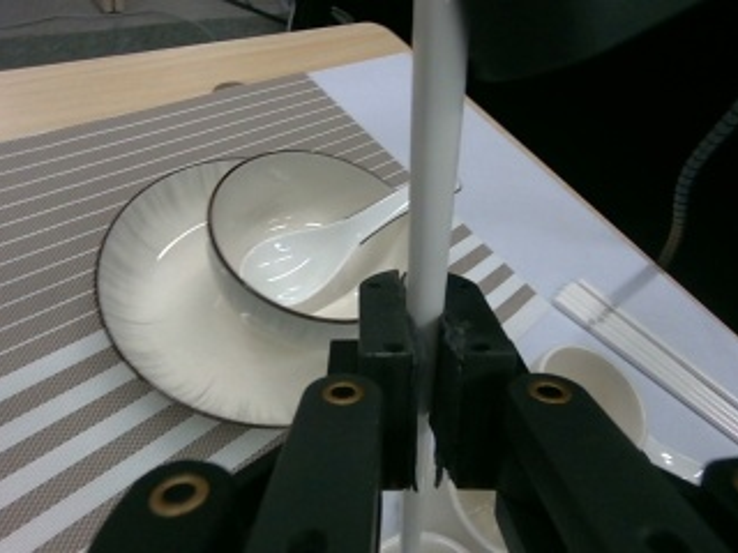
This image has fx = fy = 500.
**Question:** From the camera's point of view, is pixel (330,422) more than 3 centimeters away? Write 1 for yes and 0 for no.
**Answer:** 1

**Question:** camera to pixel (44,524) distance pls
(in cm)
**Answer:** Approx. 20.9 centimeters.

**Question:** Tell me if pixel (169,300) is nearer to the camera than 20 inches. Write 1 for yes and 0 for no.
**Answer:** 1

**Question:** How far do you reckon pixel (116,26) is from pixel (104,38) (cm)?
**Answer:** Approx. 7.6 centimeters.

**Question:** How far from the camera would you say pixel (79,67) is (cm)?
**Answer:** Approx. 40.9 centimeters.

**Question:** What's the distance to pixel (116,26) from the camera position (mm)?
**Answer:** Approx. 1517 millimeters.

